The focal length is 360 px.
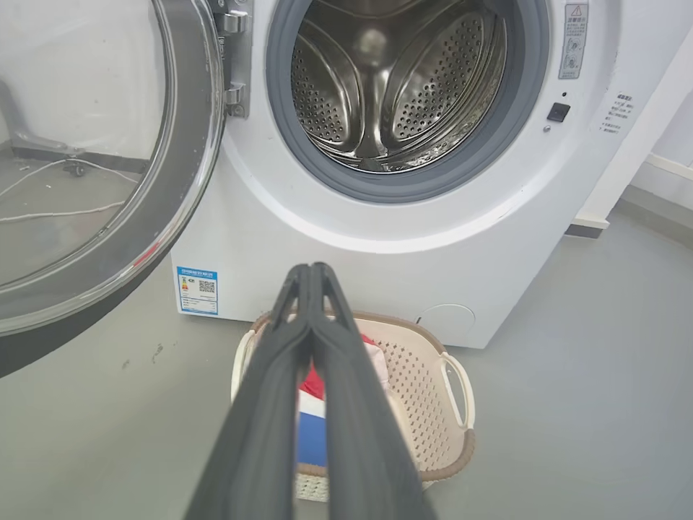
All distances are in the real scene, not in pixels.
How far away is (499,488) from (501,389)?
19.0cm

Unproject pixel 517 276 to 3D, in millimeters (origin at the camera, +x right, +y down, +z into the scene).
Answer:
(287, 28, 608)

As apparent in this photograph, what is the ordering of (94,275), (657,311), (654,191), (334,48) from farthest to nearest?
(654,191)
(657,311)
(334,48)
(94,275)

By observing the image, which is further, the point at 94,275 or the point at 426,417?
the point at 426,417

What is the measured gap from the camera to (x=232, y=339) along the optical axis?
652 mm

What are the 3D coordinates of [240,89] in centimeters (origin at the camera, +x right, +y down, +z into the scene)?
(-13.0, -21.1, 42.1)

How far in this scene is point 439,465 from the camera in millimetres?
469

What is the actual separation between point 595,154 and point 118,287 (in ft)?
1.905

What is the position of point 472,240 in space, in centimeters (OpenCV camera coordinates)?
(19.5, -3.0, 55.7)

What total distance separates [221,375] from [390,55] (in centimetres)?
71.8

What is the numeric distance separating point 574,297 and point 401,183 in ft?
2.440

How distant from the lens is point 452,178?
511 mm

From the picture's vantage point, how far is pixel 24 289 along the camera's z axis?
257mm

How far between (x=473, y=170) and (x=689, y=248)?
1.453 meters

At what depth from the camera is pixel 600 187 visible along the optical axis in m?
1.182

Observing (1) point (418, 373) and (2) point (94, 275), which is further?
(1) point (418, 373)

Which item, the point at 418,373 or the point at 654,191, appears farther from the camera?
the point at 654,191

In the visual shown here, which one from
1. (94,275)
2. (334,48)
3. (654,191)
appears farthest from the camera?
(654,191)

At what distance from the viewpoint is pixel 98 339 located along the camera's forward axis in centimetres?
60.0

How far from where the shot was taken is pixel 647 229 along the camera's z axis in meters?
1.442

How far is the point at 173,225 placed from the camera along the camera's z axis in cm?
31.2

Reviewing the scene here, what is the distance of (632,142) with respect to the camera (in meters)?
1.084

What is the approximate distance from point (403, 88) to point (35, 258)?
0.735 m
